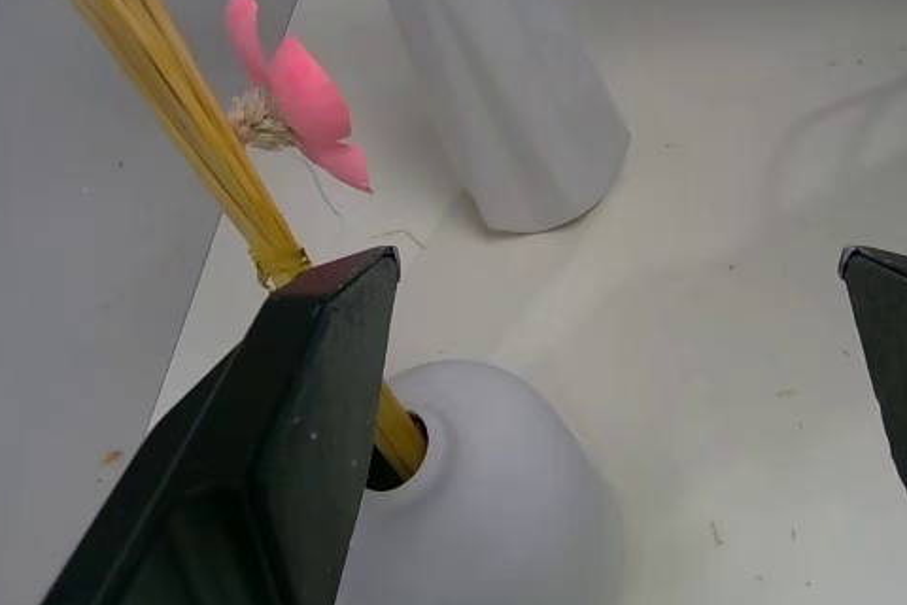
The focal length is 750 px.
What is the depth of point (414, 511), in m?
0.159
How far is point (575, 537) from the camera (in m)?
0.190
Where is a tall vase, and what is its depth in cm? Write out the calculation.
Position in the image: (533, 131)
Opposite edges: (422, 77), (559, 9)
Size in the image = √((559 − 422)² + (77 − 9)²) = 153 px
True size ≈ 5.6 cm
Distance from the camera = focal length × true size / size in the image = 750 × 5.6 / 153 = 27.5 cm
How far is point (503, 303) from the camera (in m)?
0.298
